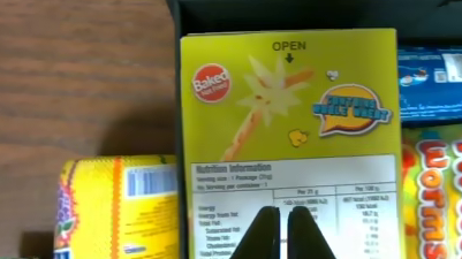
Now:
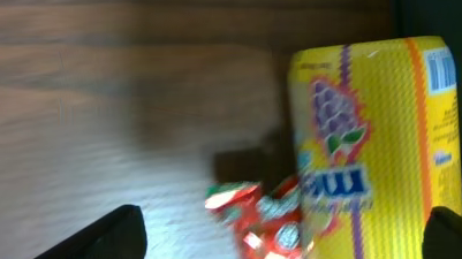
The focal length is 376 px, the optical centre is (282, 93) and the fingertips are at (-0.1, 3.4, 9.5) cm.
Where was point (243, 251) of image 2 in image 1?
out of view
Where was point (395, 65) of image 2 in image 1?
[100, 175]
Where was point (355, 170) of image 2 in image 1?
[66, 252]
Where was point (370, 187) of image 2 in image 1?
out of view
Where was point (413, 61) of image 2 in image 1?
[113, 174]
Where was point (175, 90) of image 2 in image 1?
[2, 179]
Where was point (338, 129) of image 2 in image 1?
[62, 219]
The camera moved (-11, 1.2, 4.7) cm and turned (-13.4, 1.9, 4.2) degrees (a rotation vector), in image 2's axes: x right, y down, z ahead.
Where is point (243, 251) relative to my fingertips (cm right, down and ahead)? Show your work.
Match in image 1: out of view, so can't triangulate
Depth by eye ≈ 14.1 cm
Right of the camera = (x − centre x) × depth / focal length = (243 − 282) × 14.1 / 376 = -1.5 cm
Down from the camera = (y − centre y) × depth / focal length = (251 − 93) × 14.1 / 376 = 5.9 cm
From the fingertips = (right, down, depth) − fingertips = (-1.5, 5.9, 14.1) − (-0.1, 3.4, 9.5) = (-1.4, 2.5, 4.6) cm
Would the fingertips close on that exact spot? no
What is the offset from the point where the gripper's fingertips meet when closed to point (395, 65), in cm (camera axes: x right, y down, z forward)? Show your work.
Match in image 1: (100, 175)
Lens distortion: small
With the camera's turn undone = (100, 175) rotated by (13.4, -1.9, -4.2) degrees = (93, 100)
Disparity in x = 93 − 395 = -302 px
Pixels from centre = 93 − 282 = -189 px
Depth = (focal length × move right − pixels from centre × move ahead) / disparity = (376 × (-11) − (-189) × 4.7) / (-302) = (-4136 − (-888.3)) / (-302) = -3247.7 / (-302) = 10.8 cm
Right of the camera = (x − centre x) × depth / focal length = (395 − 282) × 10.8 / 376 = 3.2 cm
Down from the camera = (y − centre y) × depth / focal length = (65 − 93) × 10.8 / 376 = -0.8 cm
From the fingertips = (right, down, depth) − fingertips = (3.2, -0.8, 10.8) − (-0.1, 3.4, 9.5) = (3.3, -4.2, 1.3) cm
Would the fingertips close on that exact spot? no
